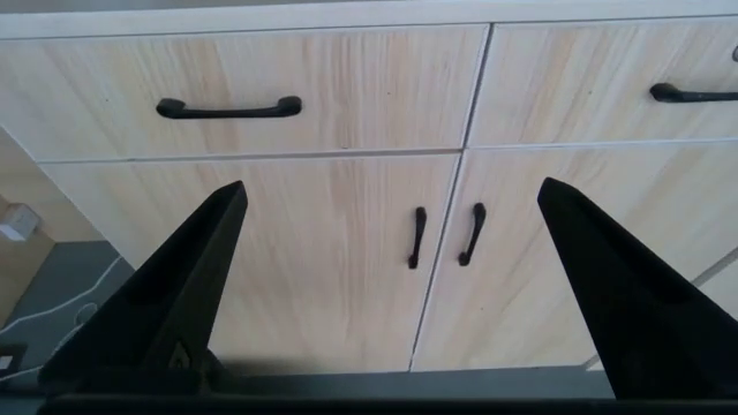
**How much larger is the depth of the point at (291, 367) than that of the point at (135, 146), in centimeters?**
65.1

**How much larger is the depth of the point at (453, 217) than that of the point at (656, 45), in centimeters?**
18.9

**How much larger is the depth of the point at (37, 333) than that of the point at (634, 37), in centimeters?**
78.7

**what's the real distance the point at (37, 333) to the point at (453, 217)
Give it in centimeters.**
129.4

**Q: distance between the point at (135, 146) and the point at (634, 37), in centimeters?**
48.9

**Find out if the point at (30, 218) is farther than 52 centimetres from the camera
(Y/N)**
Y

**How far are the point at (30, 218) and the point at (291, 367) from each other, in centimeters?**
96.4

